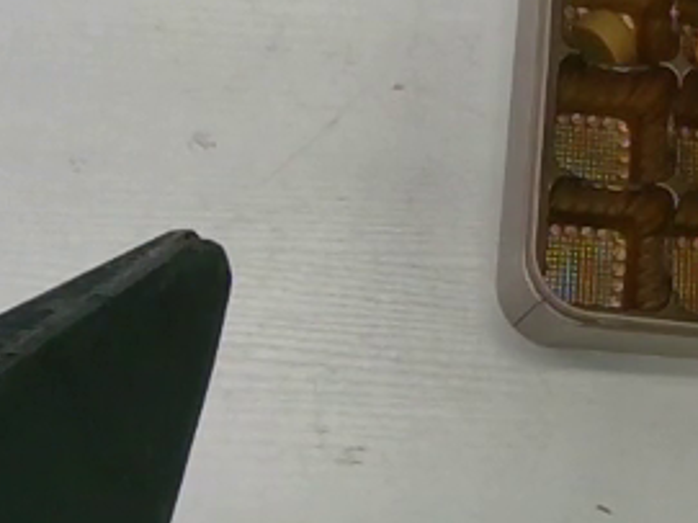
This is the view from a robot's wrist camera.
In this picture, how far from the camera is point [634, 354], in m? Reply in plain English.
Relative to the camera, point [634, 354] sits at a depth of 0.39 metres.
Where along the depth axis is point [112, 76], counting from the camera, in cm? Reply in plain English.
Point [112, 76] lies at roughly 41 centimetres from the camera.
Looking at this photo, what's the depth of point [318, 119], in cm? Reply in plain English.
Looking through the camera, point [318, 119] is about 41 centimetres away.
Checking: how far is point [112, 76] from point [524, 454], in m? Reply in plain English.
The distance of point [112, 76] from point [524, 454] is about 0.19 metres.
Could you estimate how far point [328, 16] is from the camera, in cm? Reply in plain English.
From where the picture was taken, point [328, 16] is about 41 centimetres away.
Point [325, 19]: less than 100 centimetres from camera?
yep
